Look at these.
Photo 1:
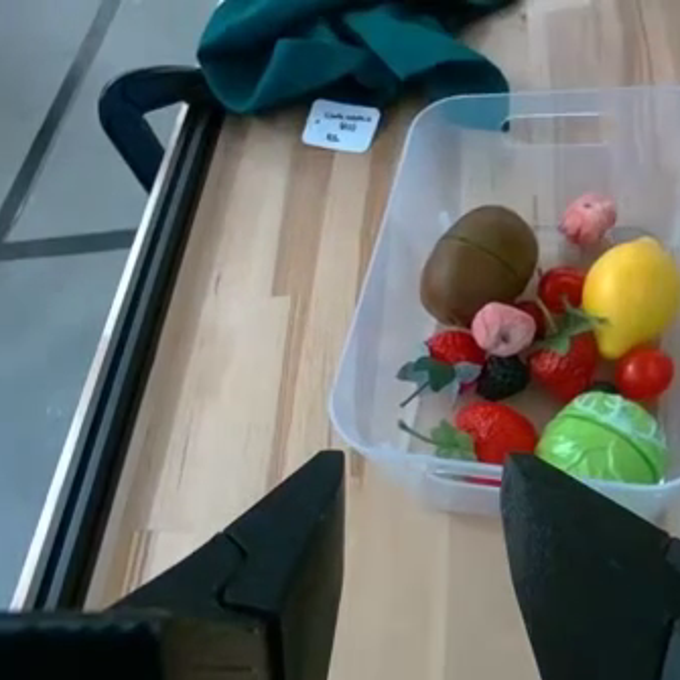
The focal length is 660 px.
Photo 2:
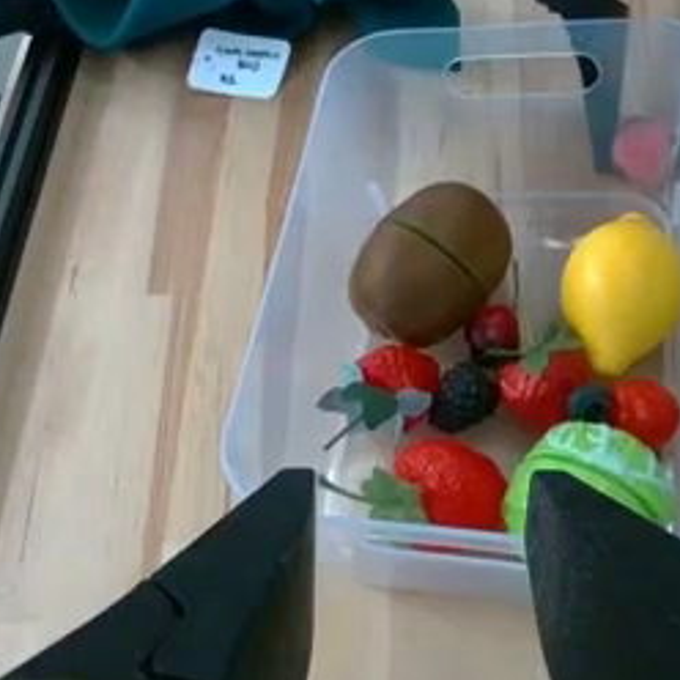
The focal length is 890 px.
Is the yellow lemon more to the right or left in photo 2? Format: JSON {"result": "right"}
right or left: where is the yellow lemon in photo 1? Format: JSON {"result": "right"}
